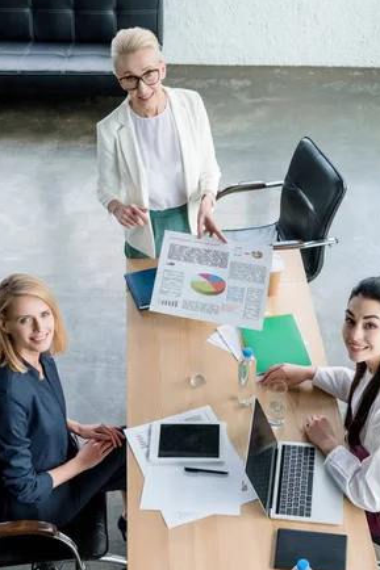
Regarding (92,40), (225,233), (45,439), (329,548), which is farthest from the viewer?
(92,40)

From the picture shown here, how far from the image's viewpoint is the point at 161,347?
9.62 feet

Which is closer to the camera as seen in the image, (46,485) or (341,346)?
(46,485)

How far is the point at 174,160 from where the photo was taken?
3.30 metres

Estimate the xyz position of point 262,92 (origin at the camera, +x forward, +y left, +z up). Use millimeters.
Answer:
(6632, -609, 1615)

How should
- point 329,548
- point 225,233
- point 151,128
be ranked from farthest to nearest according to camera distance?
point 225,233 → point 151,128 → point 329,548

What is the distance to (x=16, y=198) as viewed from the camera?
5.35 m

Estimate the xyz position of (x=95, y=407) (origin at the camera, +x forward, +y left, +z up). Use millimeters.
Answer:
(3827, 465, -604)

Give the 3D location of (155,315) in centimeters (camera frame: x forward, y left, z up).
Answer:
(307, 13, -12)

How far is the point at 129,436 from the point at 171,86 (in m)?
4.70

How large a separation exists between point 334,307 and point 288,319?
1411mm

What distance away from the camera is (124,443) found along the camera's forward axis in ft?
9.03

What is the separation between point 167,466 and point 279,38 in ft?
17.3

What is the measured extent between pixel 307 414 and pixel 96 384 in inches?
62.0

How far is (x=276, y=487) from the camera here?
237cm

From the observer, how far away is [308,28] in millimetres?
6828

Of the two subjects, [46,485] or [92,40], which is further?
[92,40]

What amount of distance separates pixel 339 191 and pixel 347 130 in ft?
9.13

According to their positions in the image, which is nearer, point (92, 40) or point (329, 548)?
point (329, 548)

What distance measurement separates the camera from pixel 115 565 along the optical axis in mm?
3119

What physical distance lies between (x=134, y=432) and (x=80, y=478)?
31cm

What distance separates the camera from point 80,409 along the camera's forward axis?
382cm

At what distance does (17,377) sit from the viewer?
2.46 metres
